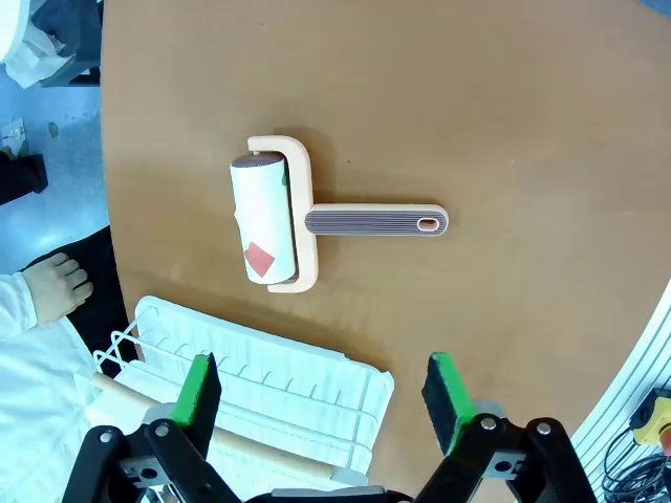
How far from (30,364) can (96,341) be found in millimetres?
139

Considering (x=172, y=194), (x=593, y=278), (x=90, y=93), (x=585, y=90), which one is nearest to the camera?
(x=585, y=90)

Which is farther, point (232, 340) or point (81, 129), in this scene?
point (81, 129)

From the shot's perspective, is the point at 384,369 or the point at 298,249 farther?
the point at 384,369

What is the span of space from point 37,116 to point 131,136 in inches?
56.88

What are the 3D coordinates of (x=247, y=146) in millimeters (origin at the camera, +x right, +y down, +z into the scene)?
(-71, -91, 295)

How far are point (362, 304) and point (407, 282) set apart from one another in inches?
1.99

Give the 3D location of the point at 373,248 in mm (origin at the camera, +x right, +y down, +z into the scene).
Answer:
(33, -8, 334)

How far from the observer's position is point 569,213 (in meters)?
0.27

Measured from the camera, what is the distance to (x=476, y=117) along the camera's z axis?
0.26 metres

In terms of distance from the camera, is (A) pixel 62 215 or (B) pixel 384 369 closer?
(B) pixel 384 369

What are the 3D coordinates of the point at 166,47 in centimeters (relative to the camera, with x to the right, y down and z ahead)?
(-15.6, -19.4, 28.9)

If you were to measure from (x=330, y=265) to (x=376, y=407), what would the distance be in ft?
0.56

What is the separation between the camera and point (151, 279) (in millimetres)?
422

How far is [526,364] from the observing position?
35.1 centimetres

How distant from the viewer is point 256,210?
0.29 meters

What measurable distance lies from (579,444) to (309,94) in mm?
652

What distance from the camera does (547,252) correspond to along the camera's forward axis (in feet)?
0.96

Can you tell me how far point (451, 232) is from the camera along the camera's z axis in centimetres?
30.9

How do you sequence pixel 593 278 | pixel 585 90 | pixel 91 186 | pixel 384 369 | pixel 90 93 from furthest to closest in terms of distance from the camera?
pixel 91 186
pixel 90 93
pixel 384 369
pixel 593 278
pixel 585 90

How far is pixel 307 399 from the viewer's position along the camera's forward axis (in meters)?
0.42

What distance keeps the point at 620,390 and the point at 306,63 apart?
58.1 centimetres

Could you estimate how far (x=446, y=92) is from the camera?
259mm
